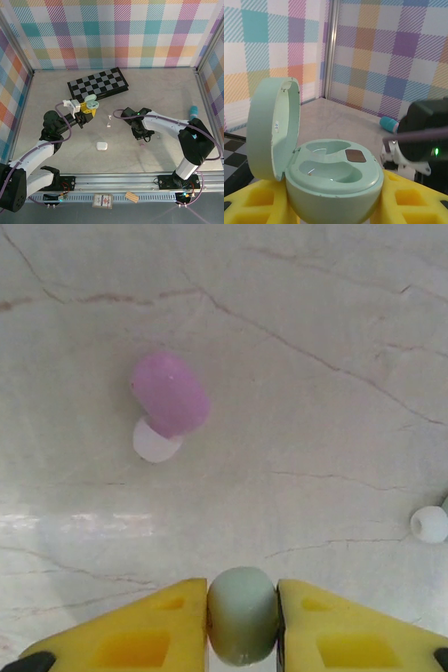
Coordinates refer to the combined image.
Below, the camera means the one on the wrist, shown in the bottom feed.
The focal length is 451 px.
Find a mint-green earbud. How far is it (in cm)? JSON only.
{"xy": [243, 614], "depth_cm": 8.0}
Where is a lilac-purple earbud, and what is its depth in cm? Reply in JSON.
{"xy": [169, 397], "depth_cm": 10.4}
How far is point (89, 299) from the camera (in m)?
0.11
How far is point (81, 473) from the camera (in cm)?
11.8
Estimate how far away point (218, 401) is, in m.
0.12
